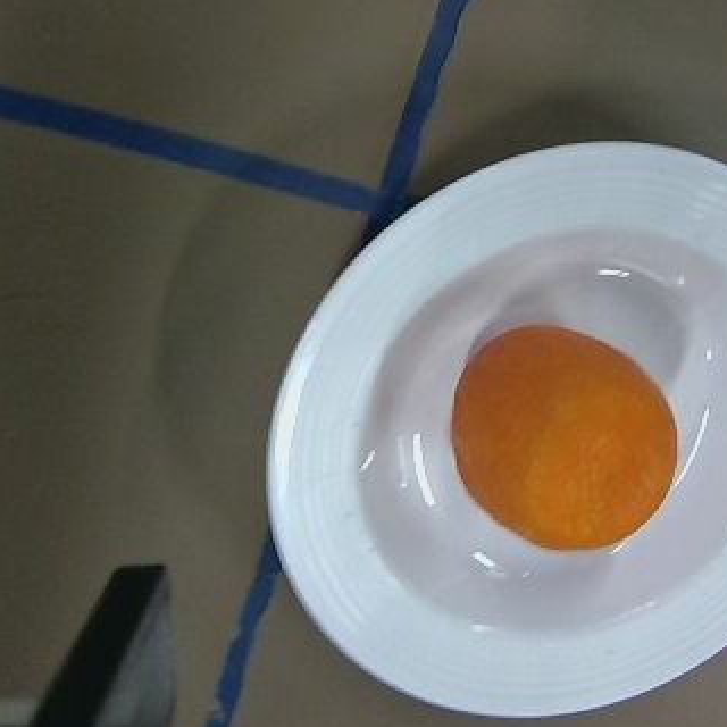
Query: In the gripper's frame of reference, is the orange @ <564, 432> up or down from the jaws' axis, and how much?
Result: down by 0.029 metres
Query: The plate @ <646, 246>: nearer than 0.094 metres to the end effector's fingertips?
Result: no
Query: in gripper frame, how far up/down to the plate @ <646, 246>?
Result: up by 0.023 metres
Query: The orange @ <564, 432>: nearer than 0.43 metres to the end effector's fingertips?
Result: yes
